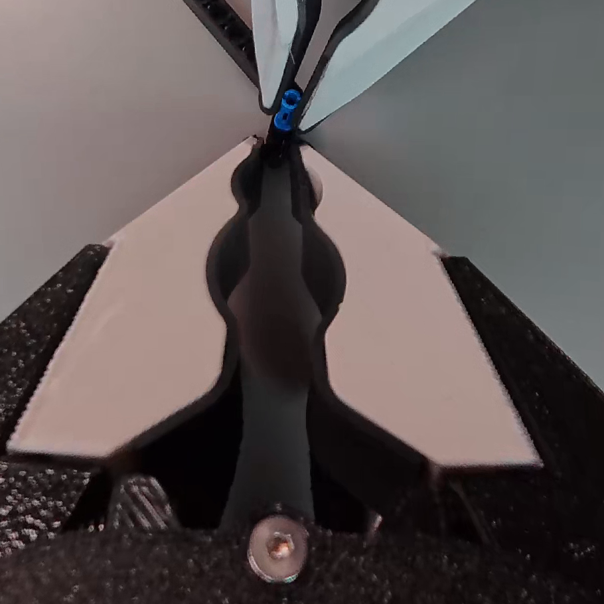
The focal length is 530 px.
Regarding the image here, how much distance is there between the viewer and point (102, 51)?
14.2 cm

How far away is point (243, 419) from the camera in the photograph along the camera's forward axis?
147 millimetres

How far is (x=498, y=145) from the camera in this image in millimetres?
159

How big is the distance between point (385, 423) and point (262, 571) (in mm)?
23

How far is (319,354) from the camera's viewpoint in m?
0.080

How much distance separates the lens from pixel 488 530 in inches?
2.50

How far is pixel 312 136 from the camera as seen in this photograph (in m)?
0.151

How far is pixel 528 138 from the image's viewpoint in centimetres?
16.0

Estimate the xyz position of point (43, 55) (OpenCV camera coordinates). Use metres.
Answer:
(-0.075, -0.071, 0.139)

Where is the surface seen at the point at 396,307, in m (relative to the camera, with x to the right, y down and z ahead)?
(0.015, 0.000, 0.087)

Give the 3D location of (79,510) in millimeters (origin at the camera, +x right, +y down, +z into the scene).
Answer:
(-25, 22, 63)

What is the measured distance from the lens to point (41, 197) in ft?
0.457

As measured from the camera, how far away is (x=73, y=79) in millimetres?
141
